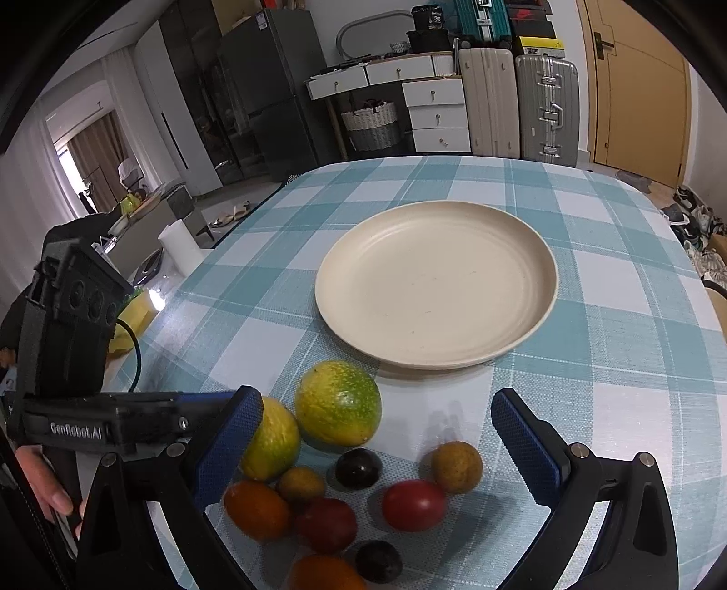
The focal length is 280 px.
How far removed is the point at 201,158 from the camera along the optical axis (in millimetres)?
2058

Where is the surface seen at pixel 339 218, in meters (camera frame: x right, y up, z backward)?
(-0.050, 0.127, -0.355)

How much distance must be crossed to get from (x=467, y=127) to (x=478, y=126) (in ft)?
0.213

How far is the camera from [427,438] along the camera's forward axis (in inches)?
6.08

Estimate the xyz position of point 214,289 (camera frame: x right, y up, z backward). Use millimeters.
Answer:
(-209, 33, -315)

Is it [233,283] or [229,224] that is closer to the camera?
[233,283]

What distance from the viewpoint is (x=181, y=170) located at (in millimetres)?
2215

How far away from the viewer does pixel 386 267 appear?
0.852 feet

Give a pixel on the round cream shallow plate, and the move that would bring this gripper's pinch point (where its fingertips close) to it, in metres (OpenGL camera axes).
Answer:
(436, 284), offset (0.049, 0.062, -0.102)

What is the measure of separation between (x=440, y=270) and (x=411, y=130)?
1.682 meters

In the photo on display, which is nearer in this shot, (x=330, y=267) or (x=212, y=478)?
(x=212, y=478)

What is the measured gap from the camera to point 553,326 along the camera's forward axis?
0.597ft

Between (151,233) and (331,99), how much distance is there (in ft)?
4.525

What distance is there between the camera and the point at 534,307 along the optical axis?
7.11 inches

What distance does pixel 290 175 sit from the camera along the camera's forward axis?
1865 millimetres

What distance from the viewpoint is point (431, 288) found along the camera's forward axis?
0.229 m

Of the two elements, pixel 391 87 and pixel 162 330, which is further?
pixel 391 87

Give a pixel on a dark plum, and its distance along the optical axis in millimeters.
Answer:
(358, 468), 127 millimeters

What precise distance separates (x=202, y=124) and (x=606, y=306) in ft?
9.614
